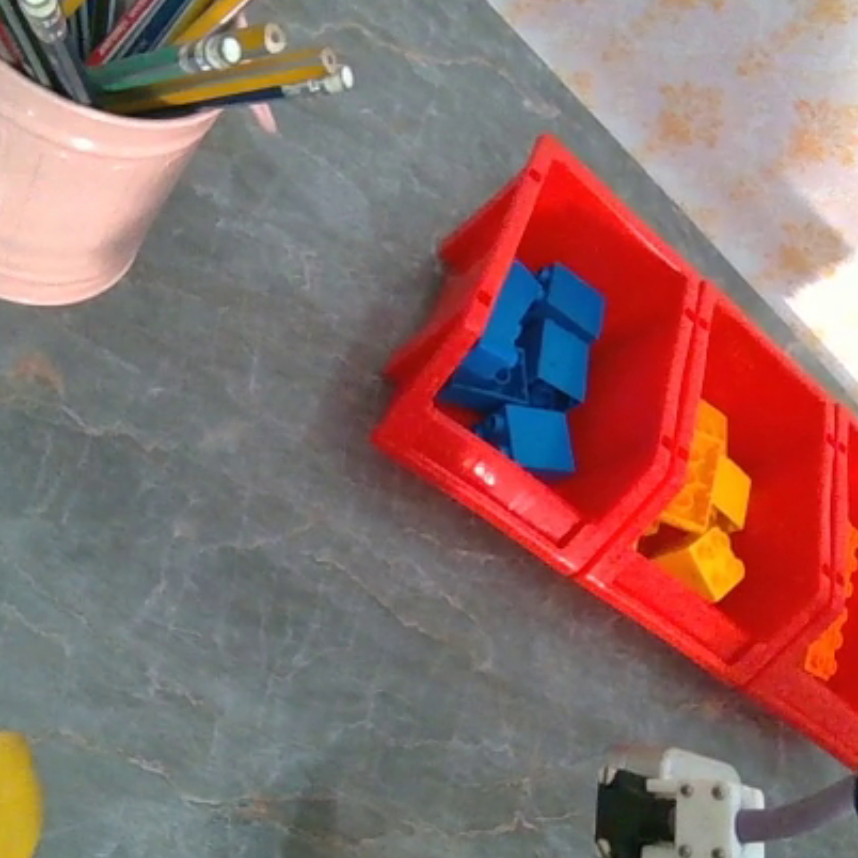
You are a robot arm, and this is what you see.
1. How far should the hand move laterally to line up with the pink pen cup? Measure in centimetres. Roughly is fine. Answer in a sentence.
Taken left-right from the claw, the pink pen cup is located 13 centimetres to the left.
2. Would the jaws have to travel up or down in the wrist-cam image to be aimed directly at the pink pen cup? Answer in a sentence.
As shown by the wrist cam, the gripper reaches the pink pen cup in aim by moving up.
3. How far in front of the tool tip does the pink pen cup sit along the gripper's axis, ignoring sideways offset? Measure in centimetres. Roughly is fine. Answer in a sentence.
In the pointing direction, the distance still to close between the jaws and the pink pen cup is 20 centimetres.
